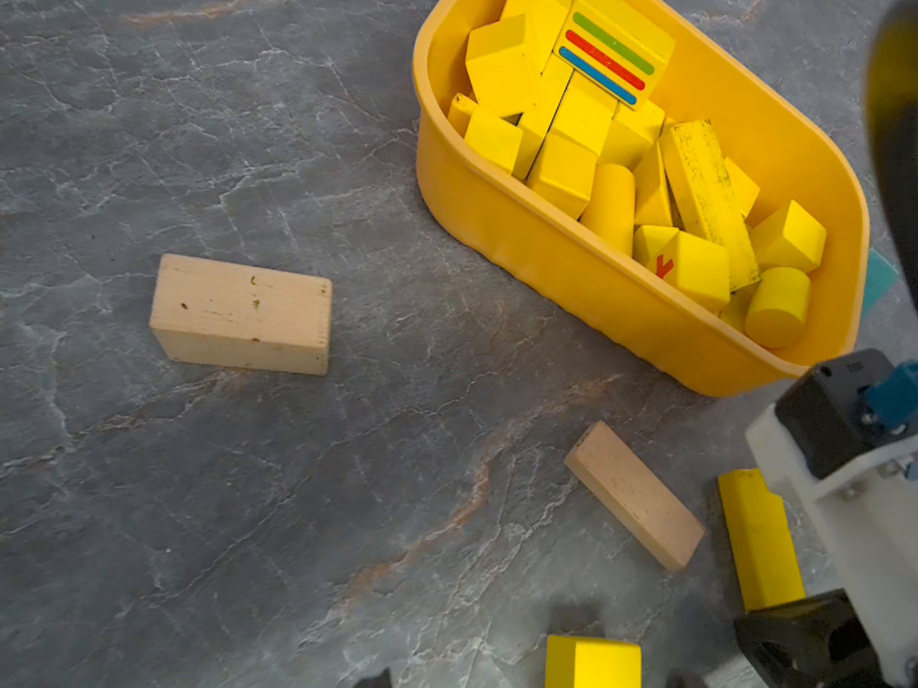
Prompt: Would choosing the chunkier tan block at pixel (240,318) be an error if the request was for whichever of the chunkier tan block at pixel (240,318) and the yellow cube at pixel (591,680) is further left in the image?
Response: no

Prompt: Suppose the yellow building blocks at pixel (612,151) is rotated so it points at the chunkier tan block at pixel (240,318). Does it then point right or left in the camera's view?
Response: left

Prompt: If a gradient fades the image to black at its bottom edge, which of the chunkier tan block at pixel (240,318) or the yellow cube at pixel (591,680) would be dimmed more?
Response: the yellow cube

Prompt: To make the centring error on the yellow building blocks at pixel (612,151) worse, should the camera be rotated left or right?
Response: left

